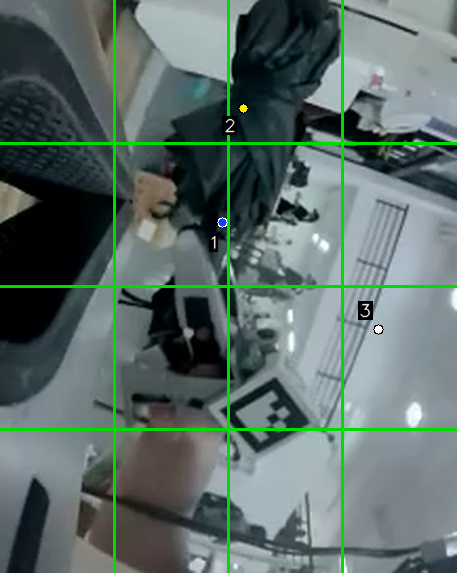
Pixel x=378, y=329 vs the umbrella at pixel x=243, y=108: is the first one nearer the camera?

no

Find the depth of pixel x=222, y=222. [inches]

Somewhere near 10.1in.

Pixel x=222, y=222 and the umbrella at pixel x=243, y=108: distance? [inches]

roughly 3.7in

